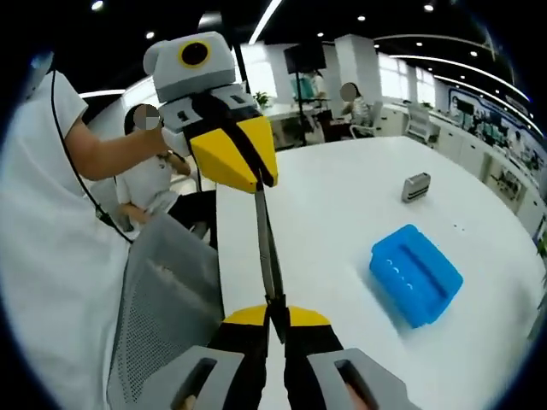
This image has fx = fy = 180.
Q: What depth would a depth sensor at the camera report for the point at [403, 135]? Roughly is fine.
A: 219 cm.
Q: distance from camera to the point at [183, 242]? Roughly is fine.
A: 31 cm.
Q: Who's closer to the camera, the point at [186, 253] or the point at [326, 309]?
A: The point at [326, 309].
